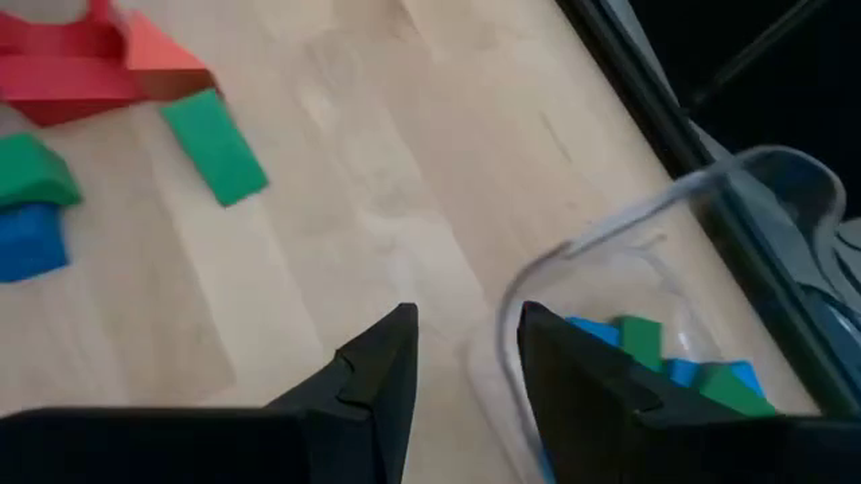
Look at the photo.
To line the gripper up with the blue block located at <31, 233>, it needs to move 20.4 centimeters left.
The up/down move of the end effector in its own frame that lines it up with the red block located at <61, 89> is 5.2 centimeters up.
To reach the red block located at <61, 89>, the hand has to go left.
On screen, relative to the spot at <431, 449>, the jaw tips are higher.
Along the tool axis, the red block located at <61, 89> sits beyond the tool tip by 15.2 centimeters.
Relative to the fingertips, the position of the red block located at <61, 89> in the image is higher.
